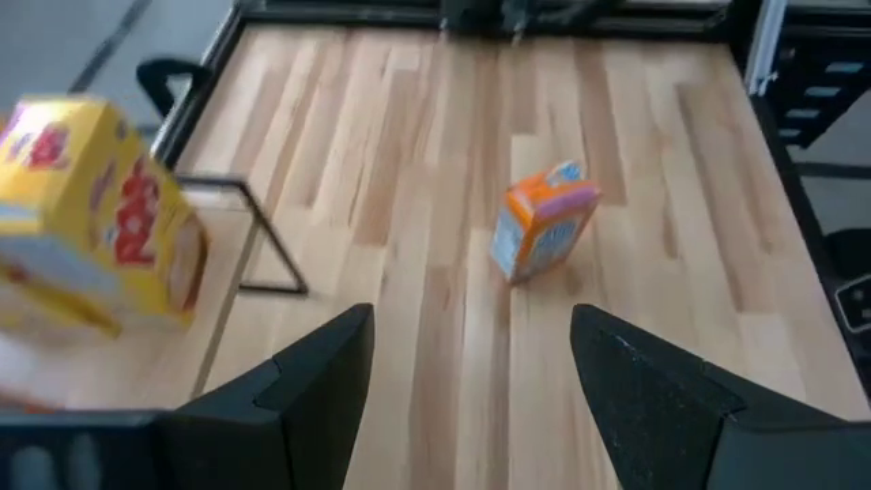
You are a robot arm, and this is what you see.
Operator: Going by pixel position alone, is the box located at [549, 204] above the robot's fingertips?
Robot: yes
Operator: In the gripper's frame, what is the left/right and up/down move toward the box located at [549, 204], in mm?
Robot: 76 millimetres right, 31 millimetres down
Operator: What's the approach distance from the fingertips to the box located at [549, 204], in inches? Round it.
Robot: 10 inches
